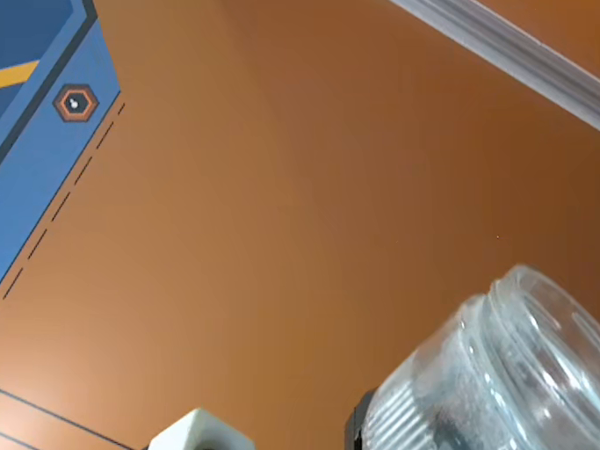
**For this image, determine the depth of point (58, 18). I need it in centimeters.**
roughly 76.5 centimeters

**Depth to point (148, 338), please. I need it in centimeters.**
roughly 73.8 centimeters

**What depth would a depth sensor at the camera report for point (148, 136)? I need it in centimeters.**
roughly 75.7 centimeters

**distance from camera to point (213, 157)? I need it in centimeters.**
roughly 75.8 centimeters

**Depth reading at point (188, 183)? I need it in centimeters.**
roughly 75.4 centimeters

**From this vantage point, how far off is point (443, 250)? I need it in centimeters.**
roughly 75.6 centimeters

**What's the depth to point (211, 330)? I need it in centimeters.**
roughly 74.0 centimeters

